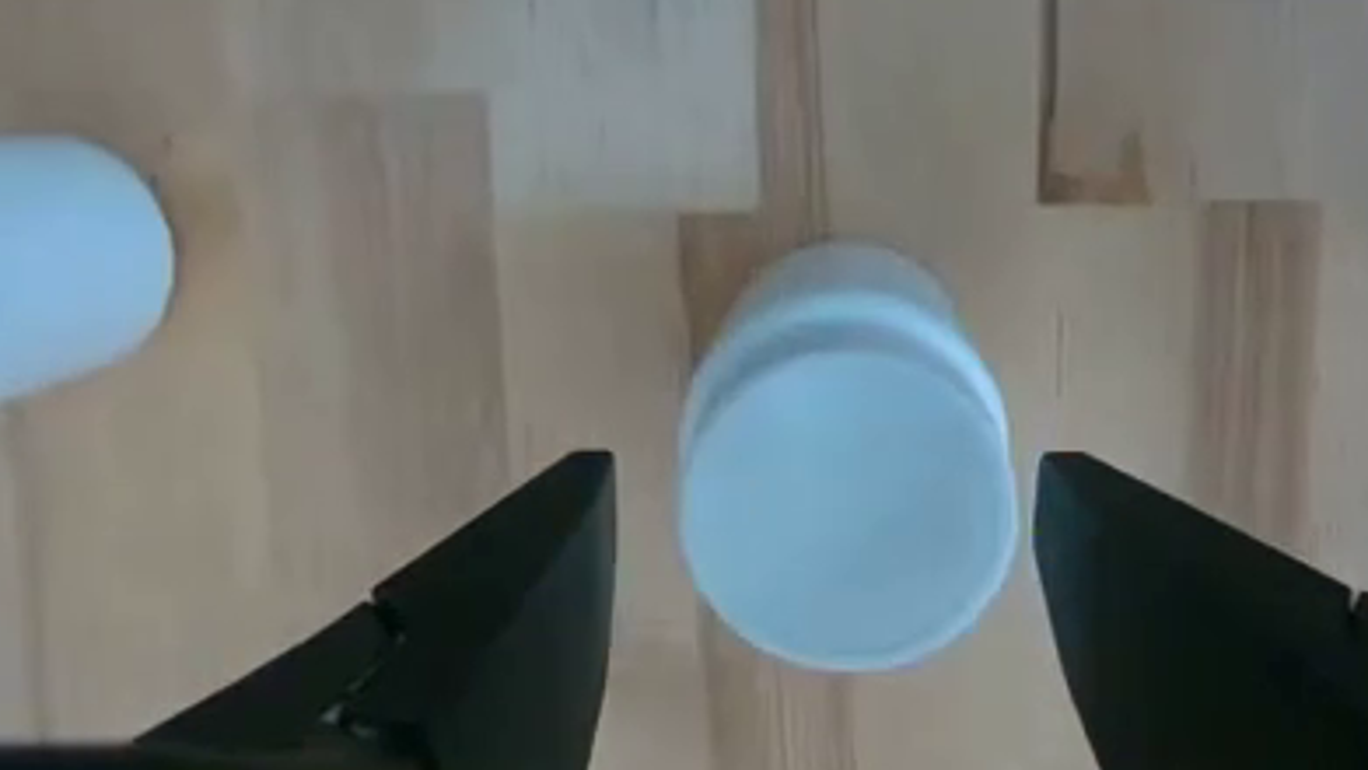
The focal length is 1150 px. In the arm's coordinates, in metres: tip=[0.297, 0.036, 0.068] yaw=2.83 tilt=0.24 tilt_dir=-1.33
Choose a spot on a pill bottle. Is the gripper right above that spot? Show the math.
Pill bottle: at (841, 453)
Spot straight below the gripper: (855, 495)
Gap right in the image: about -0.001 m
Gap up in the image: about 0.004 m
Image right, in the arm's axes = (cos(yaw), sin(yaw)) = (cos(2.83), sin(2.83)) = (-0.952, 0.307)
Image up, in the arm's axes = (-sin(yaw), cos(yaw)) = (-0.307, -0.952)
Move = gap right * image right + gap up * image up = -0.001 * (-0.952, 0.307) + 0.004 * (-0.307, -0.952) = (0.000, -0.004) m
Target = tip + move = (0.297, 0.036) + (0.000, -0.004) = (0.297, 0.032) m
Distance to move = sqrt(0.000^2 + (-0.004)^2) = 0.004 m
Lined up (within 0.02 m)? 0.004 < 0.02, so yes
